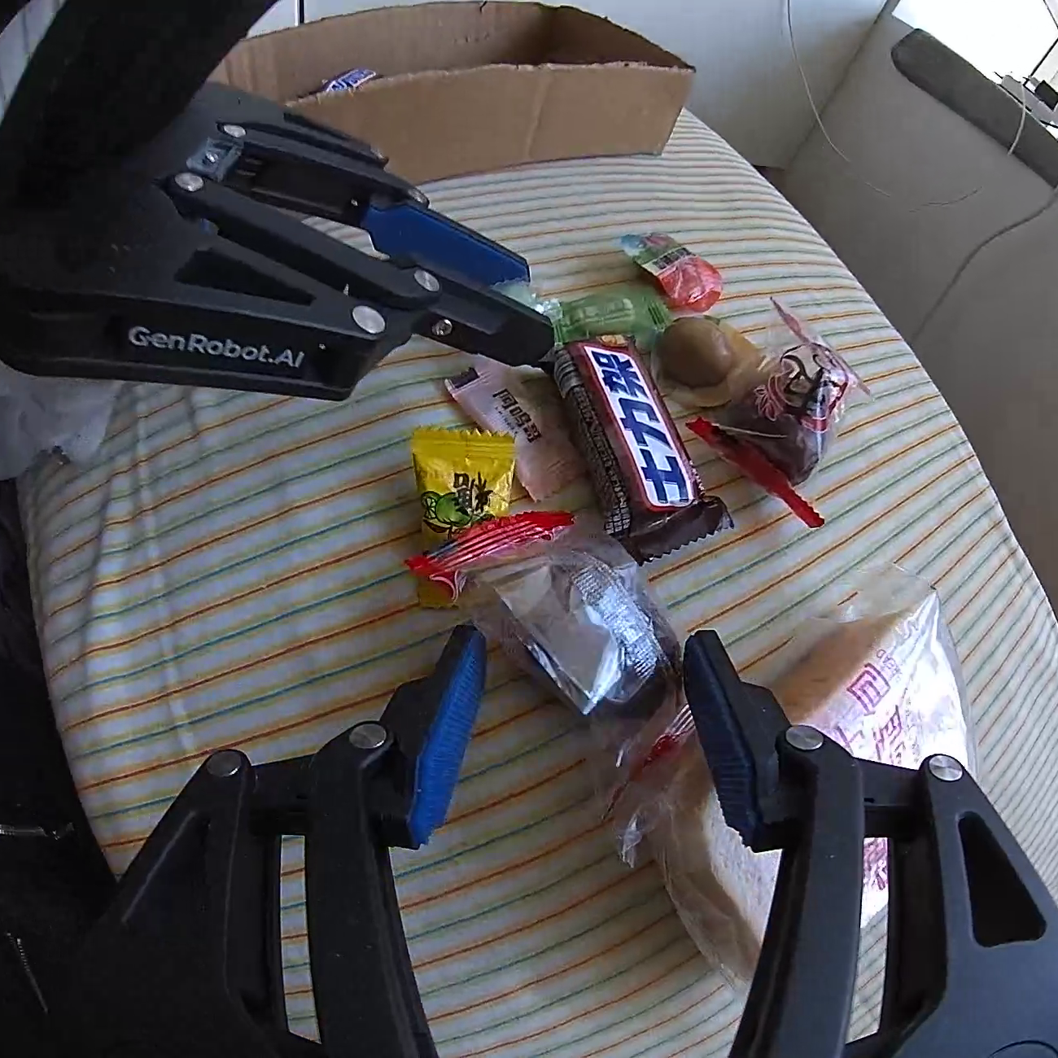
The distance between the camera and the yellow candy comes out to 12 cm.
